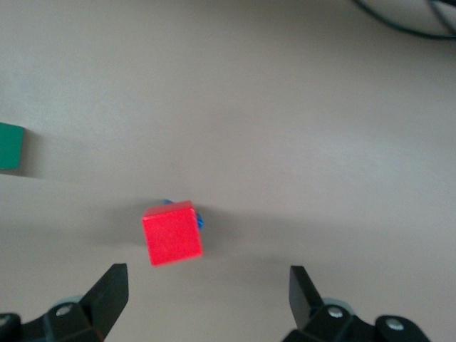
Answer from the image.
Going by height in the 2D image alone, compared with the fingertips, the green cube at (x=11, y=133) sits higher.
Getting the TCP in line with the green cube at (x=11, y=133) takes 23 centimeters left and 9 centimeters up.
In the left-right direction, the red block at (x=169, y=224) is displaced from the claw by 4 centimeters left.
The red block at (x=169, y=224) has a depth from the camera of 26 centimeters.
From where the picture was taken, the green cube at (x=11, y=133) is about 30 centimeters away.
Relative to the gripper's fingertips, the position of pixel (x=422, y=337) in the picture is lower.
